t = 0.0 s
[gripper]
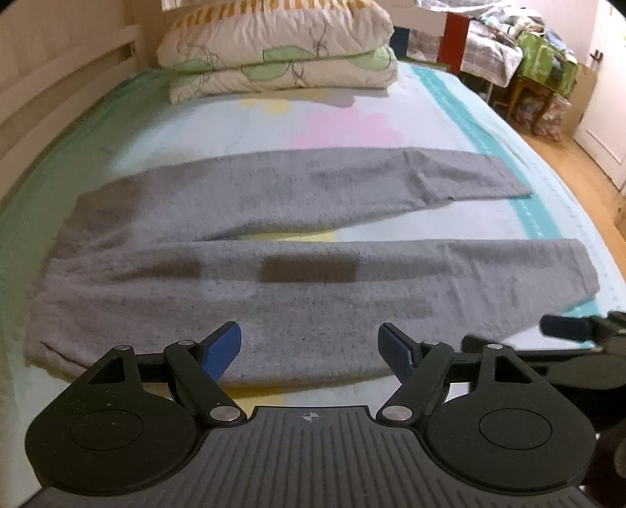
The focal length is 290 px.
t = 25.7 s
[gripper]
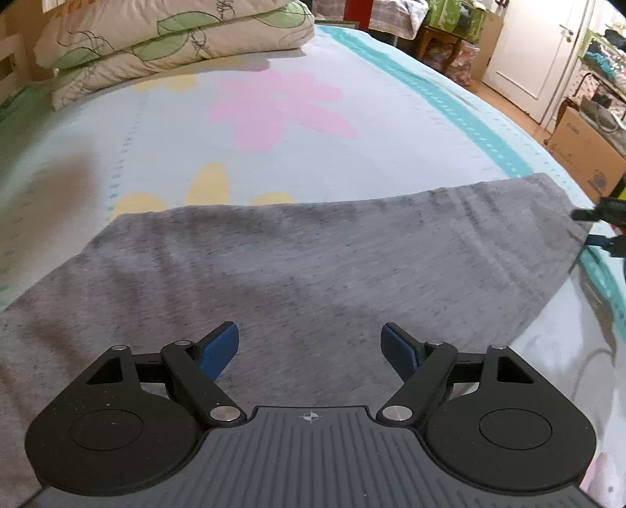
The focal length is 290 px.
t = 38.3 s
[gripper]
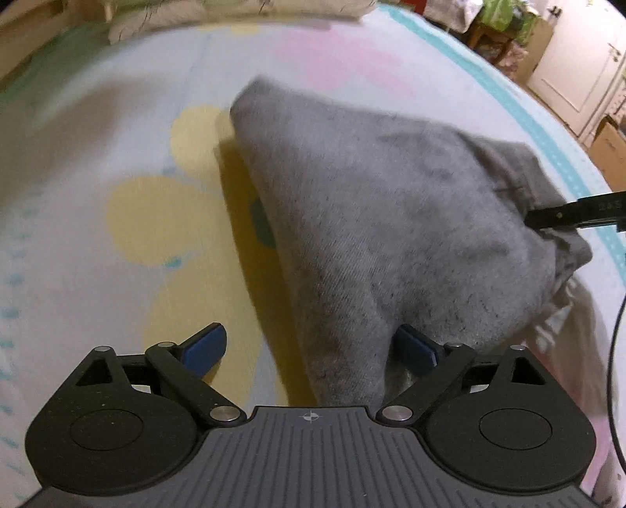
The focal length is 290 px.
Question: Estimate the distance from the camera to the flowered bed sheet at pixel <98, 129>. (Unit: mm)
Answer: ~210 millimeters

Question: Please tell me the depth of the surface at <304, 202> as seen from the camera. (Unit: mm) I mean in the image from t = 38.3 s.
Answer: ~140 millimeters

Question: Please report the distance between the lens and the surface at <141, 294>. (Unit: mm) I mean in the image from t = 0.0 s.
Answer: ~303 millimeters

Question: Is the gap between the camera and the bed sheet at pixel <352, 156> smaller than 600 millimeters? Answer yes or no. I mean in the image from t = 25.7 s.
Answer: yes

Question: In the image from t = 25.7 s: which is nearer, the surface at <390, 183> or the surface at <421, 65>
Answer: the surface at <390, 183>

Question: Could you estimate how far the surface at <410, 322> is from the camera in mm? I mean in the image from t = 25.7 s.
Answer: ~214 millimeters

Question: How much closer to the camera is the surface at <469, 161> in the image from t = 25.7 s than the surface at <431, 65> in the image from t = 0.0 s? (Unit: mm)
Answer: 615 millimeters

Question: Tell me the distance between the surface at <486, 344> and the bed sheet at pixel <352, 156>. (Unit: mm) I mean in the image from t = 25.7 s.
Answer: ~249 millimeters

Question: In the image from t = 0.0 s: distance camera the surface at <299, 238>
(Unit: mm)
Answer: ~386 millimeters

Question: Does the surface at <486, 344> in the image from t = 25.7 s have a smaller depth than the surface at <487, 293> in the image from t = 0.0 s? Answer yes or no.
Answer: yes

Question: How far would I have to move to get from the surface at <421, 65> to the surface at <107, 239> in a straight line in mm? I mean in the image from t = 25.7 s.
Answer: ~911 millimeters

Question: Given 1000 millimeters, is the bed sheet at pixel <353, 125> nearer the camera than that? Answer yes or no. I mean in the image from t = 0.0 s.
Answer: yes

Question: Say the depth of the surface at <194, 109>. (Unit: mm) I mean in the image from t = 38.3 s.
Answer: ~234 millimeters

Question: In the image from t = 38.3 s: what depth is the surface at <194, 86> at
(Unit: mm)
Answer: ~260 millimeters

